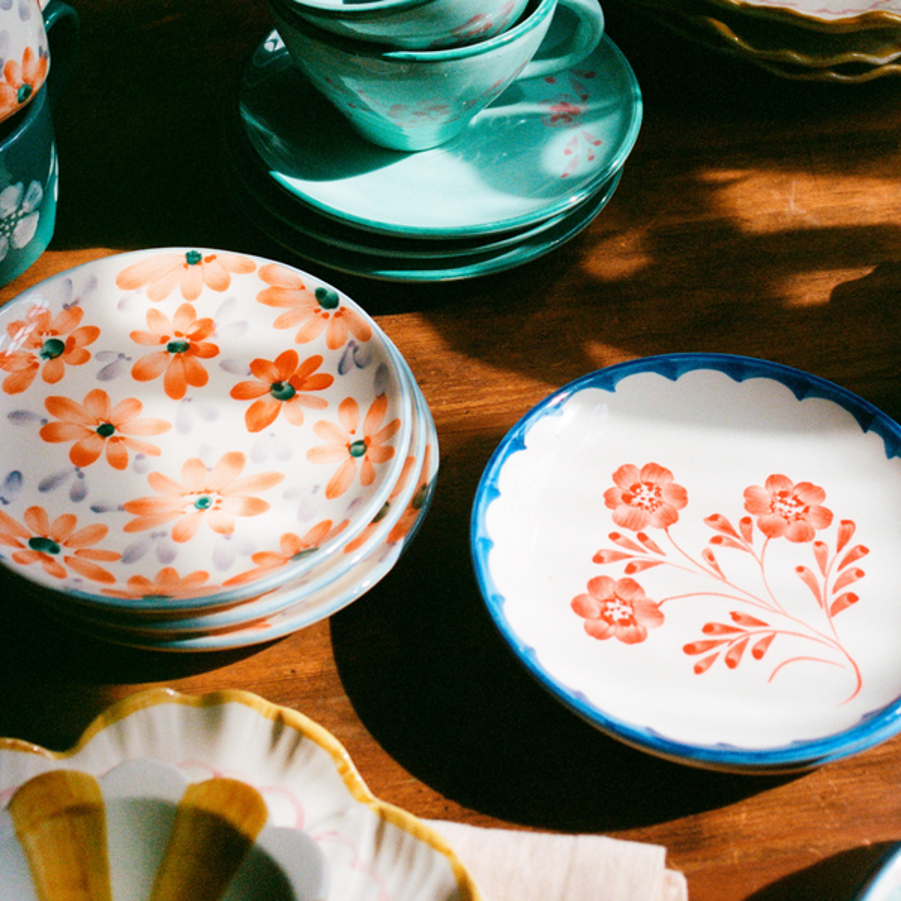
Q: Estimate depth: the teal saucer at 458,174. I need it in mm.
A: 478
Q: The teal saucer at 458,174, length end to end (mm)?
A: 148
